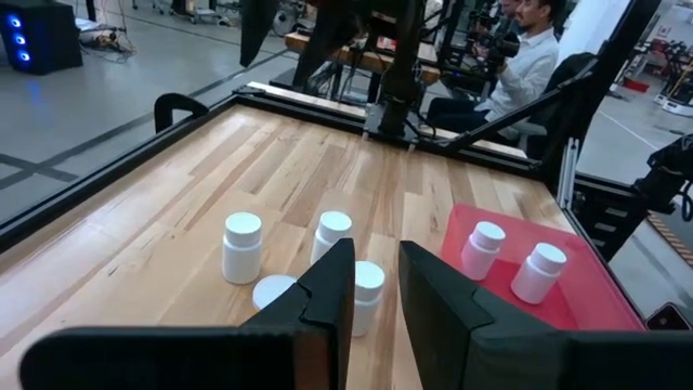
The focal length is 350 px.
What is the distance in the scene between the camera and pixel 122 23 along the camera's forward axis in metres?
3.94

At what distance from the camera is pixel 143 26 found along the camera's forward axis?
4.43 m

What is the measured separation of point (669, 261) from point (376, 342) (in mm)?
2807

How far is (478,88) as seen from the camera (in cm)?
274.5

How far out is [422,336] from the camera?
0.289ft

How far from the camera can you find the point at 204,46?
14.020ft

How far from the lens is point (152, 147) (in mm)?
551

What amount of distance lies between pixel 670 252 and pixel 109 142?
3.70 metres

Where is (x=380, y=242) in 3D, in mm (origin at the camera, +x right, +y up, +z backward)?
(44, -62, -489)

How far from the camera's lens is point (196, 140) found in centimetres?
62.5

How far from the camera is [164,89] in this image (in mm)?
2913

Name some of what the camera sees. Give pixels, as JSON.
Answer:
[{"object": "person", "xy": [530, 43]}]

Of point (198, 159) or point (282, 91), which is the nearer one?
point (198, 159)

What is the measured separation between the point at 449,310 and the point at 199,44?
497.2cm

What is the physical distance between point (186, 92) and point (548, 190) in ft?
9.82

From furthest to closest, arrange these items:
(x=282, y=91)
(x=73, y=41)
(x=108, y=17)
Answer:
(x=108, y=17) > (x=73, y=41) > (x=282, y=91)

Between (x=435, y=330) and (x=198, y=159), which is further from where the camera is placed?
(x=198, y=159)

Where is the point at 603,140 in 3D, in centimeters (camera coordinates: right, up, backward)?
(261.1, 58.9, -355.9)
